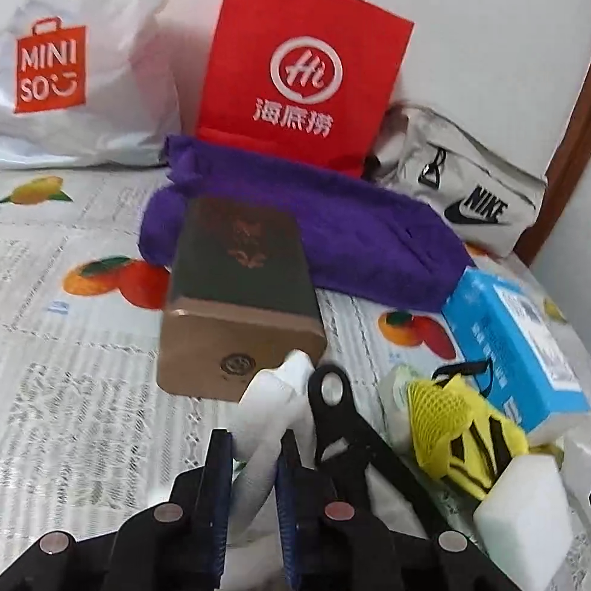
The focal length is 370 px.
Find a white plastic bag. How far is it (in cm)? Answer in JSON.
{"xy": [63, 60], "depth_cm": 24.0}
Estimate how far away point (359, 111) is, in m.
0.378
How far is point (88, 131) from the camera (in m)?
0.313
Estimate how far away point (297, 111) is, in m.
0.380
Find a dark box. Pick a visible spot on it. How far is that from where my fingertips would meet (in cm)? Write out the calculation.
Where the fingertips would meet: pixel (249, 443), depth ~ 13.1 cm
Dark box: pixel (240, 301), depth ~ 17.3 cm
Ahead = object depth - fingertip depth = 17.3 - 13.1 = 4.2 cm
Right of the fingertips ~ -0.4 cm
Down from the fingertips ~ -5.6 cm
Total distance = sqrt(ahead**2 + right**2 + down**2) = sqrt(4.2**2 + (-0.4)**2 + (-5.6)**2) = 7.0 cm
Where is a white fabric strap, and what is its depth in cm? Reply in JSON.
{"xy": [275, 410], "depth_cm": 12.3}
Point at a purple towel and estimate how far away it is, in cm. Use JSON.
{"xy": [311, 222], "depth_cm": 37.4}
